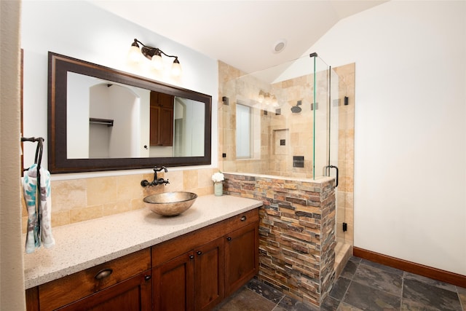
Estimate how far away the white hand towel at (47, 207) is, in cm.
90.8
